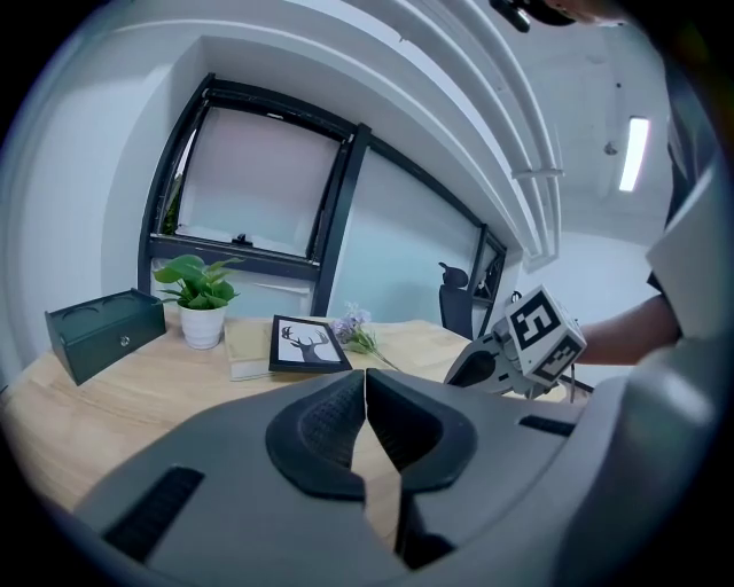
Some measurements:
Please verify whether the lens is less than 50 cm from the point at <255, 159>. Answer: No
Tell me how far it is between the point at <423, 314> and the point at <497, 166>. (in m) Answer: 1.430 m
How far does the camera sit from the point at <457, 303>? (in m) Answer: 1.127 m
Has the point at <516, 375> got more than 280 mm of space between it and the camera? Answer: No
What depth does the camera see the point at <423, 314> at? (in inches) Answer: 61.4 in
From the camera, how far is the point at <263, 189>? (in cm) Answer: 75.6 cm
